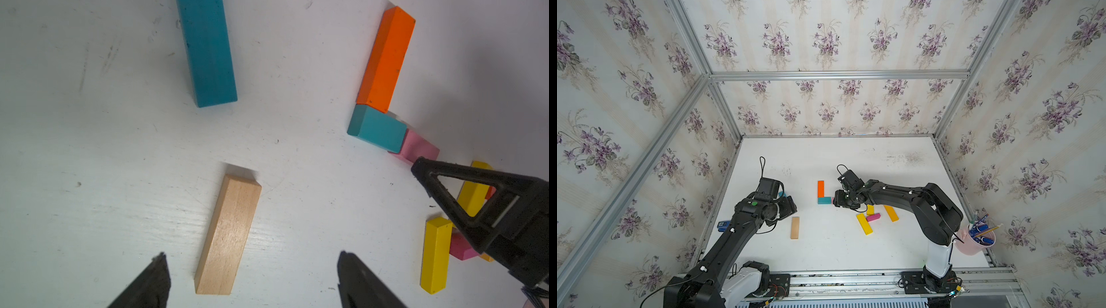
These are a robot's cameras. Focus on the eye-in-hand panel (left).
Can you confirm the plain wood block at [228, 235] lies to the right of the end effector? no
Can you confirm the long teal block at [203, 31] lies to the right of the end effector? no
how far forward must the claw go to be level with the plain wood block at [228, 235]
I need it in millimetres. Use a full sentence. Looking down the gripper's axis, the fingertips are behind the plain wood block at [228, 235] by 62 mm.
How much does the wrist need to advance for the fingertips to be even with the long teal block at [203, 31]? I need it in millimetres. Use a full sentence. The forward offset of the long teal block at [203, 31] from the gripper's fingertips along the gripper's pointing direction is 100 mm.
